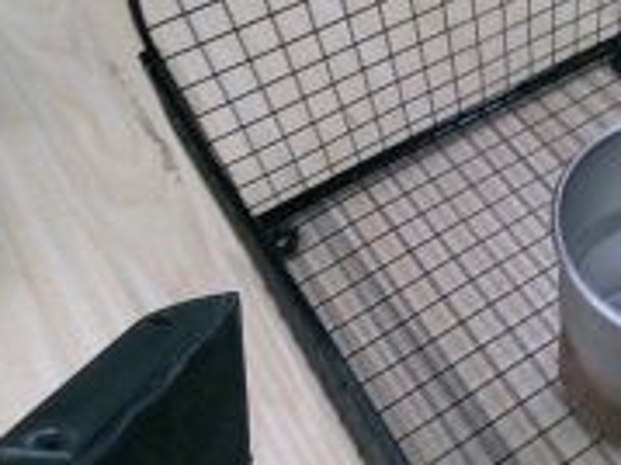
I want the one farther from the camera, the spot at (497, 432) or the spot at (196, 345).

the spot at (497, 432)

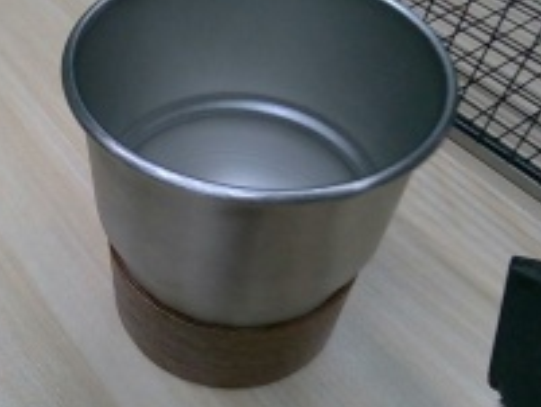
I want the one farther from the camera, the spot at (33, 335) or the spot at (410, 249).

the spot at (410, 249)

